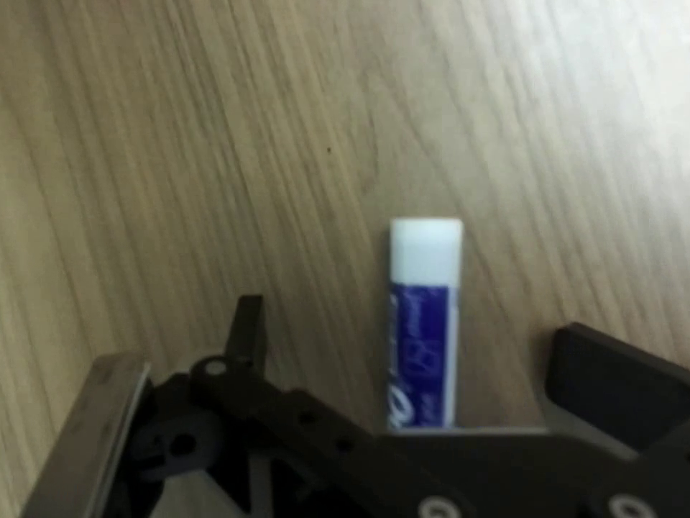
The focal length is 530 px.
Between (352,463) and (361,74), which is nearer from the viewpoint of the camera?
(352,463)

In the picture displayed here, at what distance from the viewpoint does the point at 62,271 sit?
7.05 inches

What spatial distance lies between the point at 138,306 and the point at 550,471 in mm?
135

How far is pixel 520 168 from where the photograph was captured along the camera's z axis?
0.150 m

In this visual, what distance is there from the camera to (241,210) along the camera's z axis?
0.166m

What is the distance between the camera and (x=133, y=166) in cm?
17.2

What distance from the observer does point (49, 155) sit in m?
0.179

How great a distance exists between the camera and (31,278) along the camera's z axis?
18.1cm

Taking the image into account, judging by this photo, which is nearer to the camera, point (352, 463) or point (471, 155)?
point (352, 463)

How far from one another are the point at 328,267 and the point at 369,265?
0.013m

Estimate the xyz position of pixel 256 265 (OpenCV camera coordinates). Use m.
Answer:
(-0.028, 0.002, 0.165)

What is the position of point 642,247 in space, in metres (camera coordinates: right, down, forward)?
(0.079, -0.003, 0.146)

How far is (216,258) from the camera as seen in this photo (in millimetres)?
168

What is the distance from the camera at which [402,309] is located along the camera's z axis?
0.487ft

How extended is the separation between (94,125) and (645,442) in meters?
0.176

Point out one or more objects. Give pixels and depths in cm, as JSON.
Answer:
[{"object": "marker", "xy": [422, 331], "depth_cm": 14.7}]

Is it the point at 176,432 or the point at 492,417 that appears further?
the point at 492,417

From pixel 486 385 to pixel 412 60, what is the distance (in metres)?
0.097
